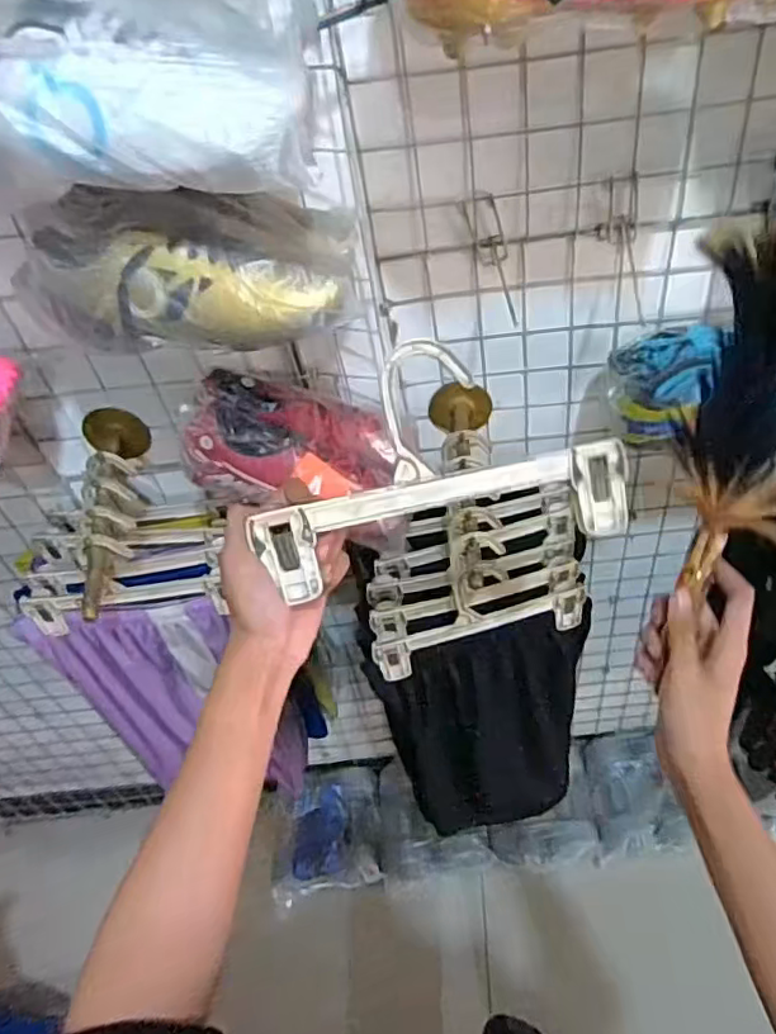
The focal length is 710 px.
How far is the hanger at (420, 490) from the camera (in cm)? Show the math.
Opposite edges: (246, 531), (625, 449)
Physical span: about 24.7 cm
Span in pixels = sqrt((625 - 246)^2 + (531 - 449)^2) = 388 px
Distance = focal length * physical span / span in pixels = 710 * 24.7 / 388 = 45.2 cm
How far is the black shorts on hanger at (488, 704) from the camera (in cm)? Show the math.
Opposite edges: (360, 606), (562, 799)
Physical span: about 36.2 cm
Span in pixels = sqrt((562 - 360)^2 + (799 - 606)^2) = 279 px
Distance = focal length * physical span / span in pixels = 710 * 36.2 / 279 = 92.1 cm
